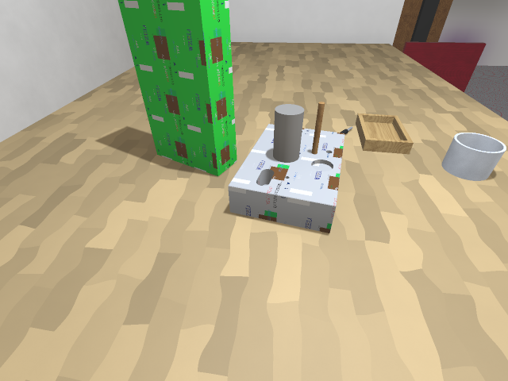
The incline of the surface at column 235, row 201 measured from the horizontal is 90 deg.
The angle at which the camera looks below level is 38 deg.
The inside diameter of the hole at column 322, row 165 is 2 centimeters.
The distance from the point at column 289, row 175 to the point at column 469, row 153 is 21 centimeters.
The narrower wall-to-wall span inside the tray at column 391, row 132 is 5 centimeters.
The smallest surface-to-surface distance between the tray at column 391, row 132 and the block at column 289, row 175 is 4 centimeters.
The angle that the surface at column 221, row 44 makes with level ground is 90 deg.
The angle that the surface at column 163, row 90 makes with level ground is 90 deg.
